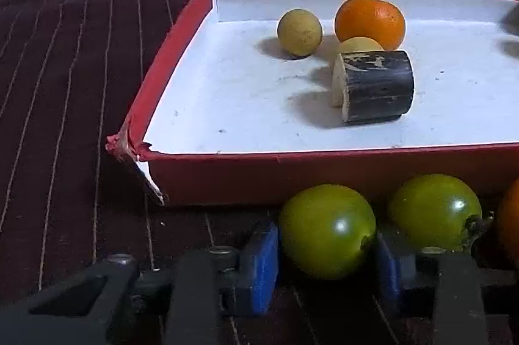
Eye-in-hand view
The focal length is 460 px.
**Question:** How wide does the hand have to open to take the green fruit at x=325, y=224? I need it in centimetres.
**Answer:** My estimate is 3.1 cm.

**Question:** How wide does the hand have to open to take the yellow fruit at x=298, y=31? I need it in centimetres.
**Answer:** My estimate is 2.7 cm.

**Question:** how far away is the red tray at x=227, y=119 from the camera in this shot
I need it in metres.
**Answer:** Roughly 0.229 m.

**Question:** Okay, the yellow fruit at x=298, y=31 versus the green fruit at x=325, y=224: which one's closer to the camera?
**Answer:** I'd say the green fruit.

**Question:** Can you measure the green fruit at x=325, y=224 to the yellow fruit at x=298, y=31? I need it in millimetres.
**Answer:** My estimate is 159 mm.

